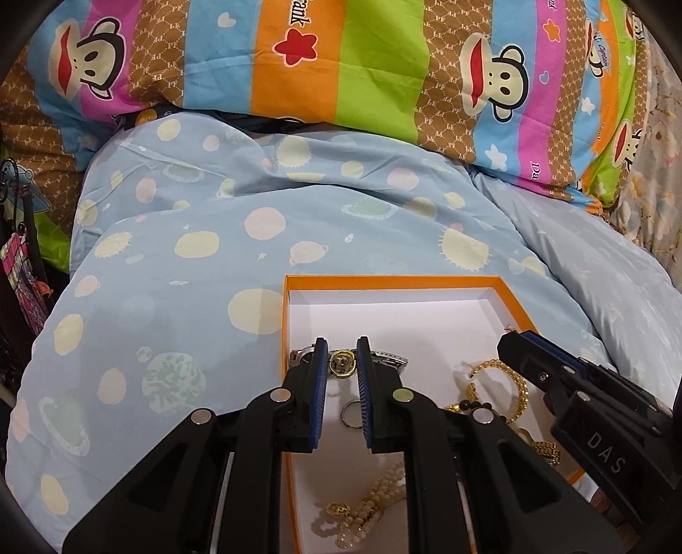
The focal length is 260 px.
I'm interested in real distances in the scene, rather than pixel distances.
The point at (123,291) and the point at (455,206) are 17 inches apart.
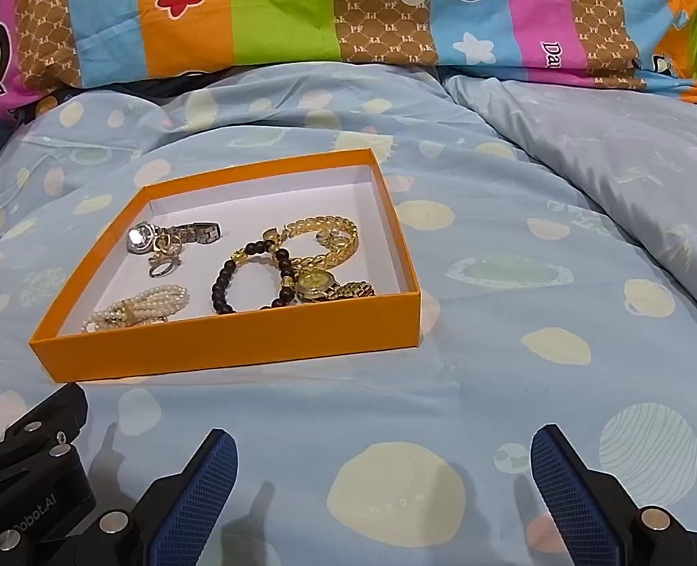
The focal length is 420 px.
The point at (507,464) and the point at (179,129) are 21 inches apart.
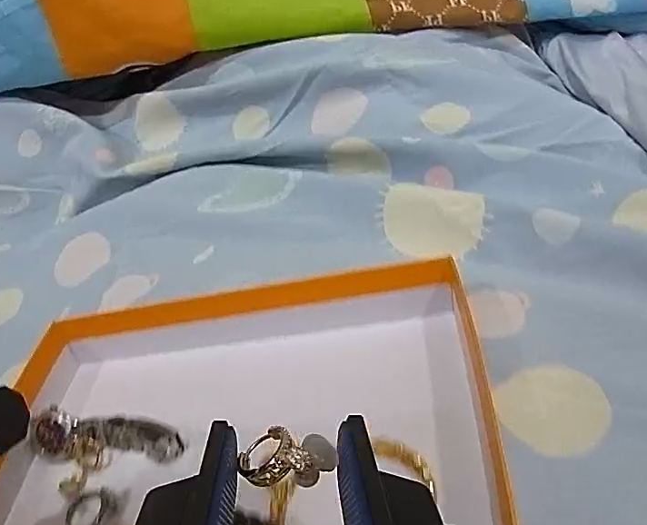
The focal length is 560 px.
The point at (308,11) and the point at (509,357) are 14 inches apart.
